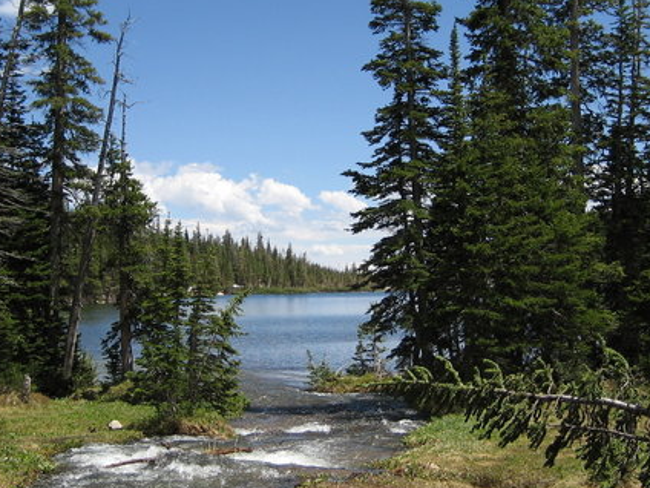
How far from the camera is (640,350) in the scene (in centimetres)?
3041

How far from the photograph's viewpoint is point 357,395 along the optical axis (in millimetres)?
33939

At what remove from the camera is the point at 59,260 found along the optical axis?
105ft

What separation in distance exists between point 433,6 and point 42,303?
2250cm

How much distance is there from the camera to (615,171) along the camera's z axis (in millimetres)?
37217

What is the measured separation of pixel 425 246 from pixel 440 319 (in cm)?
360

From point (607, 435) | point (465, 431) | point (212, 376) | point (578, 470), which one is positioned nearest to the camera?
point (607, 435)

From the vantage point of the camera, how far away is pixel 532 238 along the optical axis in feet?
84.4

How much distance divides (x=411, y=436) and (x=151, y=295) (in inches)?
502

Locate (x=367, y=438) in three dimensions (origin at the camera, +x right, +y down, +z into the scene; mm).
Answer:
(1427, 6572, 23330)

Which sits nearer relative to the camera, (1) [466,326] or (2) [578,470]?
(2) [578,470]

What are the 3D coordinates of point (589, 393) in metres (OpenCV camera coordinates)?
(2.65, 1.50, 6.97)

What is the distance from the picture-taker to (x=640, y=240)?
34.1 meters

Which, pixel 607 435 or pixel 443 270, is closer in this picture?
pixel 607 435

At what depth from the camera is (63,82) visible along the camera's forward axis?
102 ft

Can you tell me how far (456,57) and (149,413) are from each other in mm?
23794

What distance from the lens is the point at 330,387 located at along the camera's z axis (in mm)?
35562

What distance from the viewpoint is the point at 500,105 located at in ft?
96.6

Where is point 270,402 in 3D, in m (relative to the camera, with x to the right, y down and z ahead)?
(-2.46, 7.20, 31.29)

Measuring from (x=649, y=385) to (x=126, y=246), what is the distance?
1122 inches

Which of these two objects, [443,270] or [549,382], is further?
[443,270]

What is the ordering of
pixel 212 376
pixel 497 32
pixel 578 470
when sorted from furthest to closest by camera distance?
pixel 497 32, pixel 212 376, pixel 578 470

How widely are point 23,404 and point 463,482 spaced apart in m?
18.9
